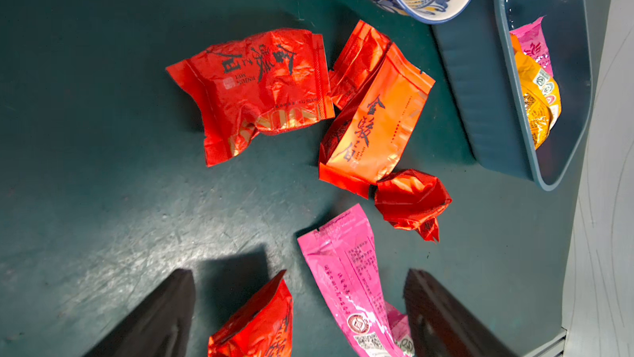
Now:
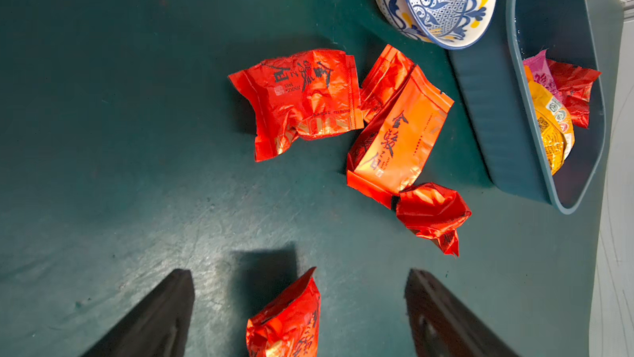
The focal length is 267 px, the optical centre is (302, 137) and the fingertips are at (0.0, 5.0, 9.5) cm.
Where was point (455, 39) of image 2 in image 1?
[437, 11]
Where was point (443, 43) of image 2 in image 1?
[422, 16]
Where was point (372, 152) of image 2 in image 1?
[345, 142]
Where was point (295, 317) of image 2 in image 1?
[263, 327]
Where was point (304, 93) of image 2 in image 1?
[261, 84]
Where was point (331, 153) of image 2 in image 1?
[301, 144]
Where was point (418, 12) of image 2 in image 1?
out of view
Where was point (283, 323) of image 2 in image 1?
[248, 336]
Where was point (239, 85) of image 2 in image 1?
[181, 79]
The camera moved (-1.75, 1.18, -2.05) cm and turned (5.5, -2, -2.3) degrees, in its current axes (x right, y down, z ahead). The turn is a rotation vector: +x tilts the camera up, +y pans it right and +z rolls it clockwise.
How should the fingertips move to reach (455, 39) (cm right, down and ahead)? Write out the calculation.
In image 1: (437, 11)
Lens distortion: small
With the camera's turn undone = (437, 11) rotated by (-5.5, 2, 2.3) degrees = (448, 45)
Disparity in x = 448 - 455 = -7 px, too small to triangulate
Depth ~ 20.3 cm
Right of the camera ~ 11.7 cm
Down from the camera ~ -7.0 cm
From the fingertips = (right, down, depth) - fingertips = (11.7, -7.0, 20.3) - (0.0, 5.0, 9.5) = (11.7, -12.0, 10.8) cm
Between the fingers? no
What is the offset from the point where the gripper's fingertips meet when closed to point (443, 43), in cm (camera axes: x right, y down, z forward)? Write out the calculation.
In image 1: (422, 16)
Lens distortion: small
With the camera's turn undone = (422, 16) rotated by (-5.5, 2, 2.3) degrees = (433, 49)
Disparity in x = 433 - 443 = -10 px
Pixels from centre = 433 - 302 = 131 px
Depth = (focal length * move right - pixels from centre * move ahead) / disparity = (267 * (-1.75) - 131 * (-2.05)) / (-10) = (-467.25 - (-268.55)) / (-10) = -198.7 / (-10) = 19.9 cm
Right of the camera ~ 10.6 cm
Down from the camera ~ -6.6 cm
From the fingertips = (right, down, depth) - fingertips = (10.6, -6.6, 19.9) - (0.0, 5.0, 9.5) = (10.6, -11.6, 10.4) cm
Between the fingers? no
